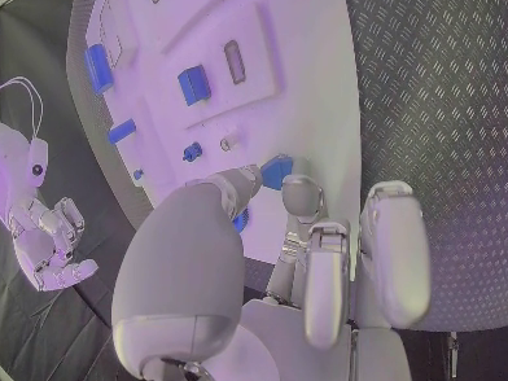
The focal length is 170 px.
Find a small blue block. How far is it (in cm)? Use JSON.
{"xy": [193, 83], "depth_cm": 10.9}
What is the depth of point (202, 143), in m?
0.160
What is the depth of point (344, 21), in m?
0.071
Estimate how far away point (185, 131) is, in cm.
16.4
